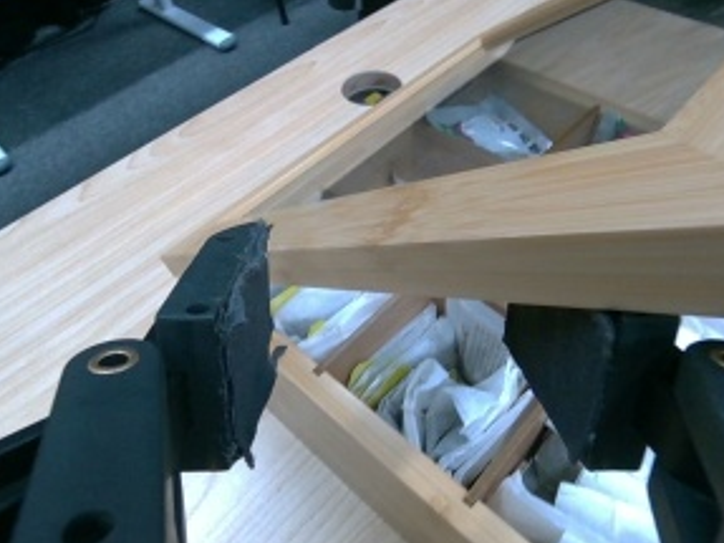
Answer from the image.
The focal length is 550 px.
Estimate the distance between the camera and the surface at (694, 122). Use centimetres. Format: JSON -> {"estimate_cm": 8.2}
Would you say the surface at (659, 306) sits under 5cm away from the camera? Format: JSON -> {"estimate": false}
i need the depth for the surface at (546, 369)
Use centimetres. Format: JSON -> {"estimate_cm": 9.6}
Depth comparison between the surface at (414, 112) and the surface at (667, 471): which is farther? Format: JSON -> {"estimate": "surface at (414, 112)"}
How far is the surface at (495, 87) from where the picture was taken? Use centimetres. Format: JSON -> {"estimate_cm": 33.3}
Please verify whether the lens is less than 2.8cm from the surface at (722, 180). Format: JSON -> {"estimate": false}
